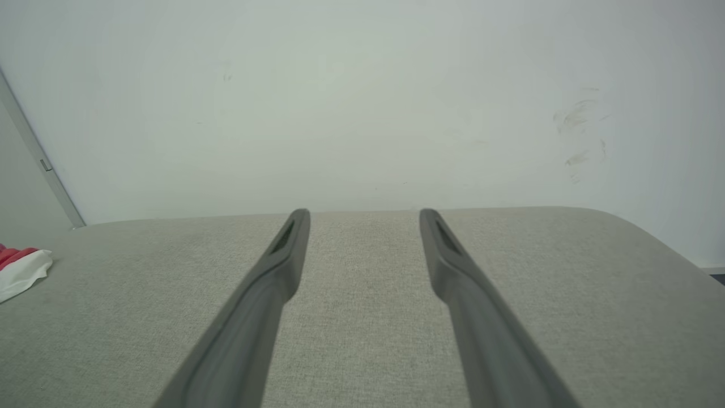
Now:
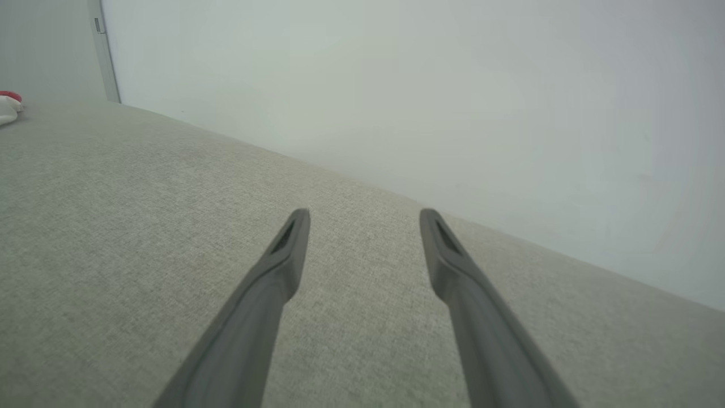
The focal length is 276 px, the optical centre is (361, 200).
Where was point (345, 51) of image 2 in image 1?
[265, 127]
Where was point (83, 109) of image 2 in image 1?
[85, 238]
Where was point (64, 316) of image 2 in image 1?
[192, 327]
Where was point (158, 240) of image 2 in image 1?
[211, 286]
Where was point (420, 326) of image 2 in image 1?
[352, 271]
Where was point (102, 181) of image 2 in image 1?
[154, 273]
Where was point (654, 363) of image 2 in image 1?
[467, 248]
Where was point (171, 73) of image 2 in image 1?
[126, 183]
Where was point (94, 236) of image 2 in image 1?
[176, 297]
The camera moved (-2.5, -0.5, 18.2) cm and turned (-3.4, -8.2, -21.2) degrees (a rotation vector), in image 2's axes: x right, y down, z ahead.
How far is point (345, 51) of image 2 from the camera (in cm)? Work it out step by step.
Same point in image 1: (265, 127)
Lens distortion: small
With the camera's turn undone = (265, 127) rotated by (3.4, 8.2, 21.2) degrees = (340, 90)
Shift in y = 90 - 51 = 39 px
Pixels from centre = 90 - 200 = -110 px
Depth = (focal length * move down - pixels from centre * move ahead) / shift = (276 * (-0.5) - (-110) * 18.2) / 39 = (-138 - (-2002)) / 39 = 1864 / 39 = 47.8 cm
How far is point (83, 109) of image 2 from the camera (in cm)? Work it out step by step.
Same point in image 1: (85, 238)
Lens distortion: too large to triangulate
Depth ~ 39.2 cm
